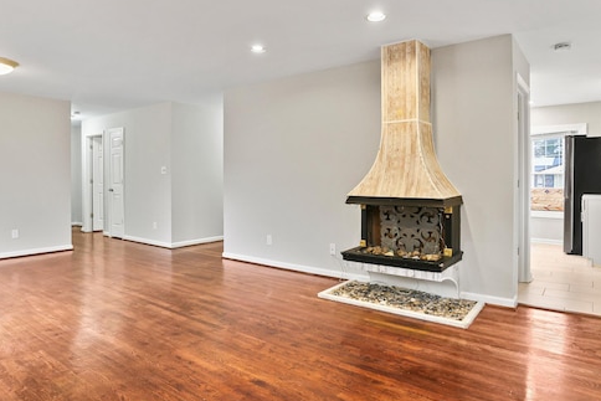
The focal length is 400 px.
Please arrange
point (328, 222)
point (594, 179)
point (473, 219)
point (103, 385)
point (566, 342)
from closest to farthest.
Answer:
point (103, 385) → point (566, 342) → point (473, 219) → point (328, 222) → point (594, 179)

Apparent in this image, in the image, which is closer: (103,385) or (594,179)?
(103,385)

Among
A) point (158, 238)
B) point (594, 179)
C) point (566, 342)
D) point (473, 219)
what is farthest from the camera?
point (158, 238)

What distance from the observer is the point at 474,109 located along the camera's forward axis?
144 inches

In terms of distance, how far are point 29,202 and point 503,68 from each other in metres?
6.63

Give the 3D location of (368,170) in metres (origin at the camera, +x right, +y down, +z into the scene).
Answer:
(0.74, -0.33, 4.37)

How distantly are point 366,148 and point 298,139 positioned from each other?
0.96m

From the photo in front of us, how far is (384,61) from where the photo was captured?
12.6 ft

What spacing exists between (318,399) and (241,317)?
141 centimetres

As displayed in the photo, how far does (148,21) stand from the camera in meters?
3.20

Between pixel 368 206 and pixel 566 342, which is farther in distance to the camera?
pixel 368 206

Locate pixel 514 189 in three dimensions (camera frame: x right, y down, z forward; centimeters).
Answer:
(190, -10, 352)

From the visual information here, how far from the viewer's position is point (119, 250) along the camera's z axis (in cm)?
657

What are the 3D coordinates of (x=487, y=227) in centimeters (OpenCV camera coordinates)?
(170, 24, 365)

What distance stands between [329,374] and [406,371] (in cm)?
46

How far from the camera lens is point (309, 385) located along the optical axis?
2326 millimetres

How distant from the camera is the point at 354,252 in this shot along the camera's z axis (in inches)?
155

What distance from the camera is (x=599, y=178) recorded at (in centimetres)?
568

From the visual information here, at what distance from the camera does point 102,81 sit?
524 cm

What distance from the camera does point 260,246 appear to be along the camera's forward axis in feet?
17.9

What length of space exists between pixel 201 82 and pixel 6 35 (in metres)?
2.18

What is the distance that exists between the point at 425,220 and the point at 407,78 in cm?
134

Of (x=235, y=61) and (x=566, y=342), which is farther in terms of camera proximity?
(x=235, y=61)
